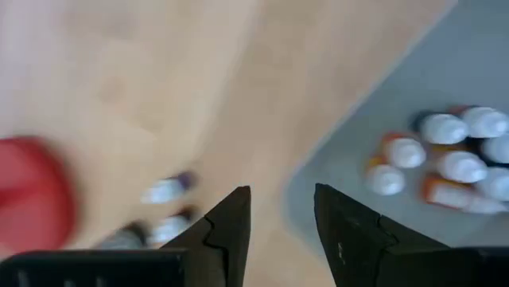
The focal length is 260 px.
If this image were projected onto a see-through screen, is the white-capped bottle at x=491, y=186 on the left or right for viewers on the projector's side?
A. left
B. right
B.
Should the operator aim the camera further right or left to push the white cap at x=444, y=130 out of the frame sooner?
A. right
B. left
B.
